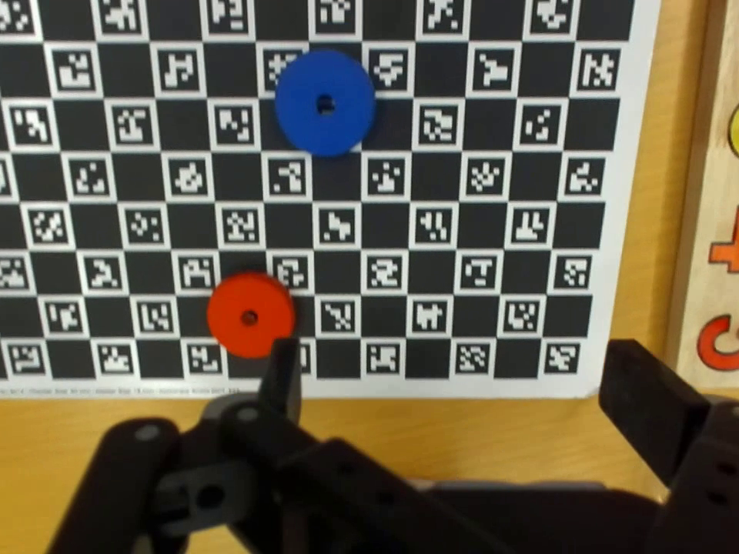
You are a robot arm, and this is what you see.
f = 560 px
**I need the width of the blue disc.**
0.04 meters

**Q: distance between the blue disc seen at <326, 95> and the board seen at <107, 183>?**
My estimate is 0.10 meters.

